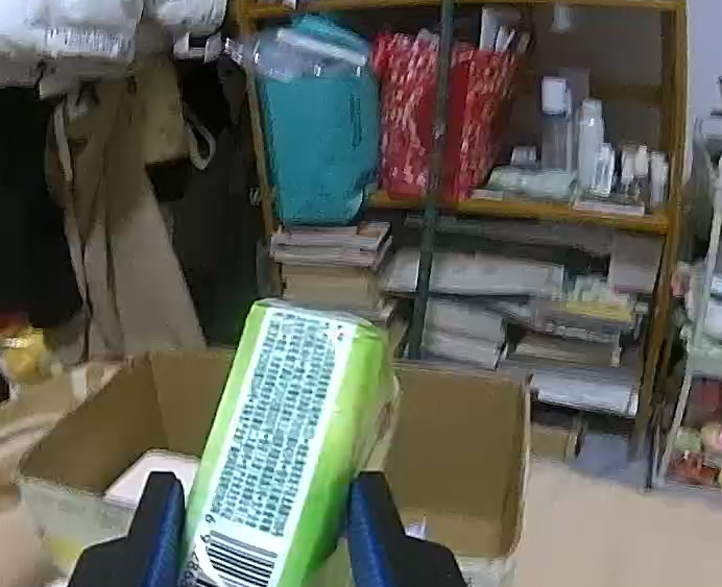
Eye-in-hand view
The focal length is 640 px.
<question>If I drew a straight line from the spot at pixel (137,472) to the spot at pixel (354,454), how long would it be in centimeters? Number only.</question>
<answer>29.9</answer>
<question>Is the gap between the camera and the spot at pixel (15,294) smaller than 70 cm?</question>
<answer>No</answer>
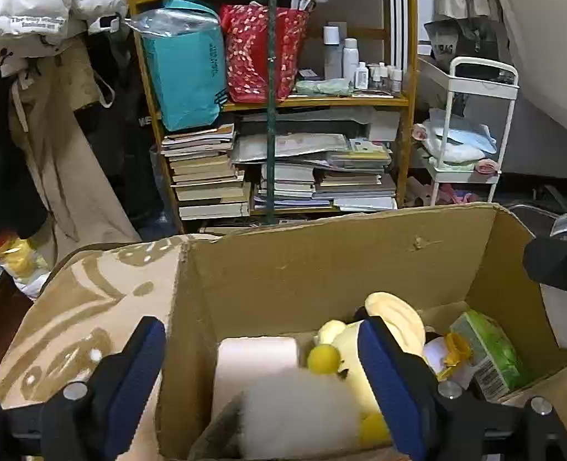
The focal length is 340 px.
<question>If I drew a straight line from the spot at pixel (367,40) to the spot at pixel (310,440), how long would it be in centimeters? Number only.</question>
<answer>106.8</answer>
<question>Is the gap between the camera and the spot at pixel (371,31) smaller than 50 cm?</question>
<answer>No</answer>
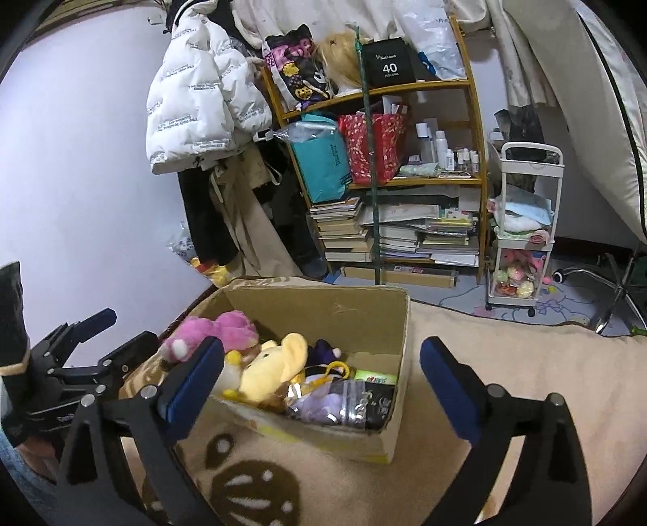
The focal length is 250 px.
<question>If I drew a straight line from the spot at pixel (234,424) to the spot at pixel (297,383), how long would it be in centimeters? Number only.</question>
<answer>12.2</answer>
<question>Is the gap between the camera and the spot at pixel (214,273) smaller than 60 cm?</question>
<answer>No</answer>
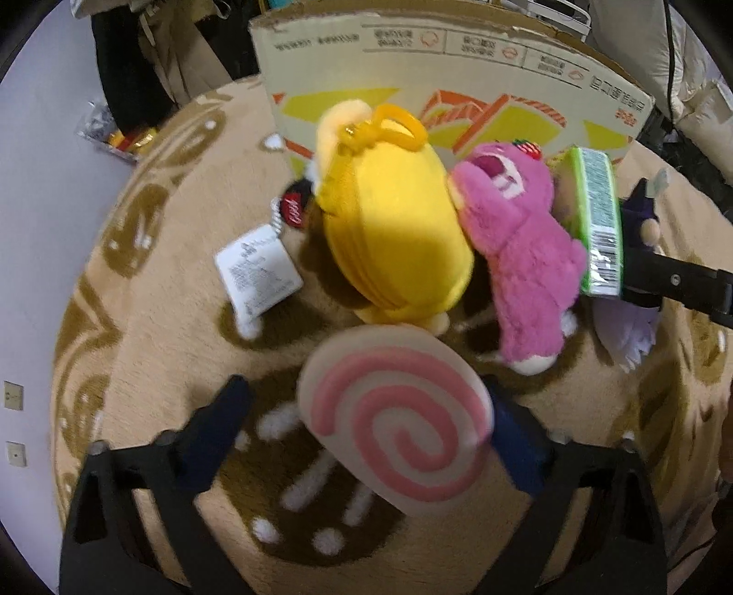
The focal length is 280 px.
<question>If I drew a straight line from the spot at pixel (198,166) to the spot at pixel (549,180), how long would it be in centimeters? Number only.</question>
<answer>26.5</answer>
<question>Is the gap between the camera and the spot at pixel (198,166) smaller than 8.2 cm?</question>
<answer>No</answer>
